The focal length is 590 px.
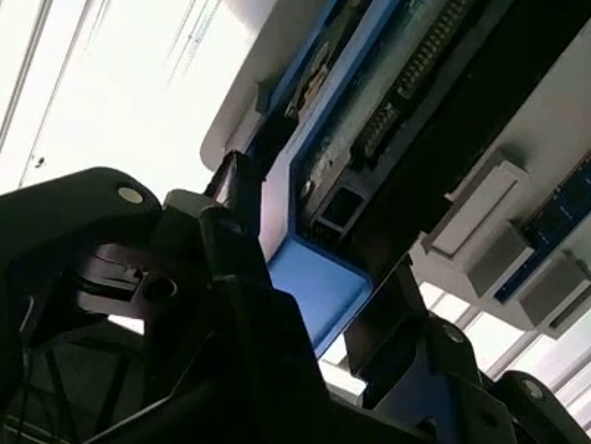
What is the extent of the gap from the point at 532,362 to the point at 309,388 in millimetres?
307

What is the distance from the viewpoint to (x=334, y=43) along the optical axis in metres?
0.187

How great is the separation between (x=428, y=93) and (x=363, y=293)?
4.2cm

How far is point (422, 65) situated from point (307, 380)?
0.207ft

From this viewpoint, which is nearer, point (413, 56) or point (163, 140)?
point (413, 56)

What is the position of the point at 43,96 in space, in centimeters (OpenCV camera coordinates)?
(-11.7, -5.8, 26.7)

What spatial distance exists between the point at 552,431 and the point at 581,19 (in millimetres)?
72

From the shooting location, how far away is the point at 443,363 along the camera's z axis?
110 millimetres

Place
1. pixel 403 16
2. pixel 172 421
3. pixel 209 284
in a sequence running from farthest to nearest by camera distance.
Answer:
pixel 403 16
pixel 209 284
pixel 172 421

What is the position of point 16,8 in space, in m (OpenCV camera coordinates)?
(-0.120, -0.092, 0.249)

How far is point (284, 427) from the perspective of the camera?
0.224ft

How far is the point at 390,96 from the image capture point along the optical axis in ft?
0.373

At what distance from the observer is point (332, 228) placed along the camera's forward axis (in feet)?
0.402

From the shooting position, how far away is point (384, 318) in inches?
5.23

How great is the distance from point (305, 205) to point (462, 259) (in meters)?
0.186

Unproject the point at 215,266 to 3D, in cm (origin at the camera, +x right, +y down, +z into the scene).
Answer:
(-1.4, 0.8, 10.1)

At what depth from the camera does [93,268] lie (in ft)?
0.331

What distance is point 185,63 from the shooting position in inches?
10.29

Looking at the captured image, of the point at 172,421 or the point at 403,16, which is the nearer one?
the point at 172,421

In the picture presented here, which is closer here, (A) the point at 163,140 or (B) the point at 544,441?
(B) the point at 544,441

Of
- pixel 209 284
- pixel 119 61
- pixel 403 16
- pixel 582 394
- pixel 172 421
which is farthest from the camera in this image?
pixel 582 394

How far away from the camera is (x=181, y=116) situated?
272 millimetres

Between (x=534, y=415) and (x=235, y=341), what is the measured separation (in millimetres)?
63
